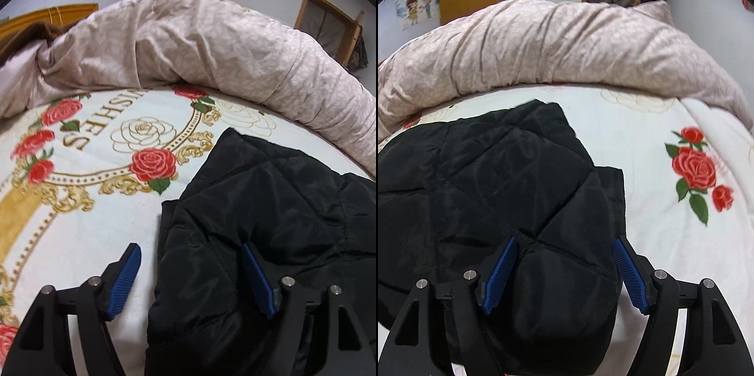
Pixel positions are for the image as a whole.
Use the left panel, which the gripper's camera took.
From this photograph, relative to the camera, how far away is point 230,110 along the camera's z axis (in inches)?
14.65

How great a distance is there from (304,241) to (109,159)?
236 millimetres

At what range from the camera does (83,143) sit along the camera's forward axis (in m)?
0.234

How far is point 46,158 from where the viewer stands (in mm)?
204

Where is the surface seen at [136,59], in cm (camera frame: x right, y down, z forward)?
(-12.3, -30.8, 32.9)

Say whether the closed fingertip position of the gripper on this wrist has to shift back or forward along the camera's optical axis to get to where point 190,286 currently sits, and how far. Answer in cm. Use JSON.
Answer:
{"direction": "back", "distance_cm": 4.2}

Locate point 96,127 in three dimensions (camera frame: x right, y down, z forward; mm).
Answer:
(-156, -106, 264)

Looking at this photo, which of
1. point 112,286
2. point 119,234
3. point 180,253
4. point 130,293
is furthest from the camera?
point 119,234

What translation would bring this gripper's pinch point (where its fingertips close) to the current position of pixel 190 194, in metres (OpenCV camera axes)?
(0.001, -0.037, 0.001)

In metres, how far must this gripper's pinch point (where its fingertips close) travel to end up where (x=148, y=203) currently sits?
0.081

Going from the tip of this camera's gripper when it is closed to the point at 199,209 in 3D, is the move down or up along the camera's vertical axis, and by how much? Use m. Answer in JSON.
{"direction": "up", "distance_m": 0.027}

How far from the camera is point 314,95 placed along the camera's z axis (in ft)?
1.169

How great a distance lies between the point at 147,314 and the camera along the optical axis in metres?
0.119

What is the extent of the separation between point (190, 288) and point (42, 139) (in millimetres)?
328

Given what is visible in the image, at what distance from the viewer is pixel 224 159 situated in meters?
0.140

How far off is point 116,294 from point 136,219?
0.113m

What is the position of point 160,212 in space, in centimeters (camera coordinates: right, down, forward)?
(-3.0, 2.6, 18.6)

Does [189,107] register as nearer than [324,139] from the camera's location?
Yes

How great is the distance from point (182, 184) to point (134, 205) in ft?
0.204

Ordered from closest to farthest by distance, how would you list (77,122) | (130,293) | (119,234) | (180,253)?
(180,253) < (130,293) < (119,234) < (77,122)

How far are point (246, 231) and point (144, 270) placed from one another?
97 mm

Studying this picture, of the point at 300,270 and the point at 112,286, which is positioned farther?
the point at 300,270

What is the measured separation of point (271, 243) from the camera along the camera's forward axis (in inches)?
4.21

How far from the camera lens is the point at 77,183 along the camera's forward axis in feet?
0.620

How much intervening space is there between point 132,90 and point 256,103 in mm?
341

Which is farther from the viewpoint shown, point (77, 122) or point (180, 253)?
point (77, 122)

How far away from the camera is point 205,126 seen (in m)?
0.307
